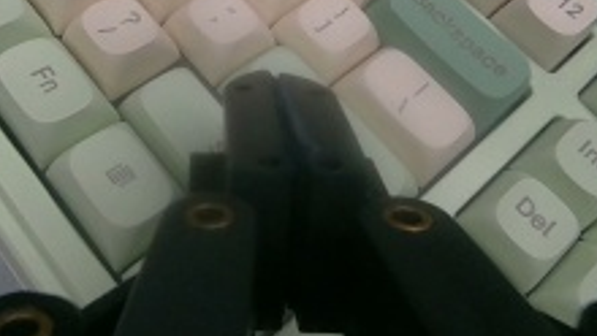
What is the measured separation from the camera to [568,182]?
0.402 ft

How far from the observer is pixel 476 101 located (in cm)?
12.6

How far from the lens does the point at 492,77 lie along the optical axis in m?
0.127

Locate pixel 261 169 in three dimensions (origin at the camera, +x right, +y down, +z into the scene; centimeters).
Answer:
(-0.5, 0.0, 7.9)

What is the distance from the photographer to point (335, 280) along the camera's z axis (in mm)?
82

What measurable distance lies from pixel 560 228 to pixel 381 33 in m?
0.052

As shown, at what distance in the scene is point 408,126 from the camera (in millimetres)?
120

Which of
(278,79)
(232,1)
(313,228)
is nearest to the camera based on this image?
(313,228)

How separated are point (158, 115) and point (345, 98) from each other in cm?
3.9

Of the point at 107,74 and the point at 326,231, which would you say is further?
the point at 107,74

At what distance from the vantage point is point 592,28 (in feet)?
0.488

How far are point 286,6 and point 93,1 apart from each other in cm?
4.1

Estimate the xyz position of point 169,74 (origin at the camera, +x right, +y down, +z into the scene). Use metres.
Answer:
(-0.025, -0.018, 0.110)

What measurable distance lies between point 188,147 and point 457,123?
0.054 meters

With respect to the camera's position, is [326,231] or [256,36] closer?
[326,231]

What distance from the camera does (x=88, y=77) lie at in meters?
0.109

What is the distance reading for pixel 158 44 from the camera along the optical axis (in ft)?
0.368

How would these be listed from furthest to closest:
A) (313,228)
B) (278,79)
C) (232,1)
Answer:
(232,1)
(278,79)
(313,228)

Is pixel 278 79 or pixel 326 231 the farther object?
pixel 278 79

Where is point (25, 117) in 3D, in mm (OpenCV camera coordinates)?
(-48, -9, 99)

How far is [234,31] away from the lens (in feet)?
0.385

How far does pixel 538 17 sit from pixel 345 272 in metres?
0.086

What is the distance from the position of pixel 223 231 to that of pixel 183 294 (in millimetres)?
11
